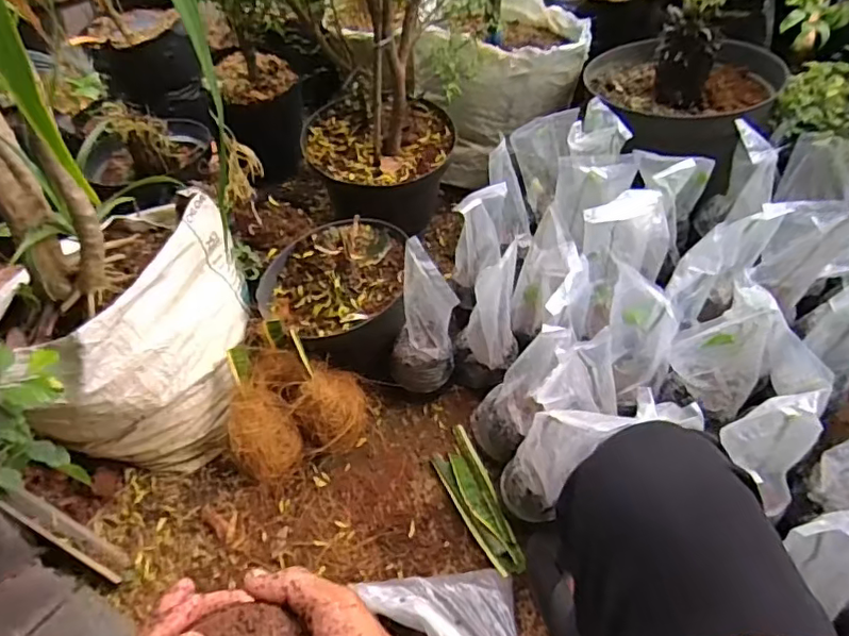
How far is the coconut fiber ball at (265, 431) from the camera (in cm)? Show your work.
Opposite edges: (262, 386), (262, 480)
Actual size: about 12.9 cm
Size in the image = 480 - 386 = 94 px
Focal length: about 600 px
Distance from the camera = focal length * actual size / size in the image = 600 * 12.9 / 94 = 82.3 cm
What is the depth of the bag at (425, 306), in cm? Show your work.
Opposite edges: (420, 241), (404, 389)
Actual size: about 20.3 cm
Size in the image = sqrt((420 - 404)^2 + (389 - 241)^2) = 149 px
Distance from the camera = focal length * actual size / size in the image = 600 * 20.3 / 149 = 81.7 cm
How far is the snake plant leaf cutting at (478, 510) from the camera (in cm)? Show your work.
Opposite edges: (452, 429), (525, 568)
Actual size: about 20.7 cm
Size in the image = sqrt((525 - 452)^2 + (568 - 429)^2) = 157 px
Distance from the camera = focal length * actual size / size in the image = 600 * 20.7 / 157 = 79.1 cm
